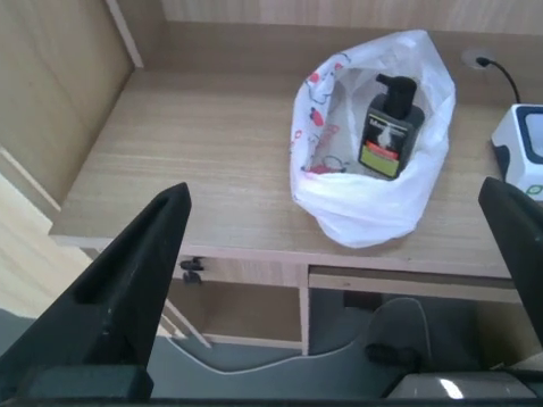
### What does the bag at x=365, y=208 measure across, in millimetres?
Approx. 204 millimetres.

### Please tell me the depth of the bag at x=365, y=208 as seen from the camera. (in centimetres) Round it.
Approx. 39 centimetres.

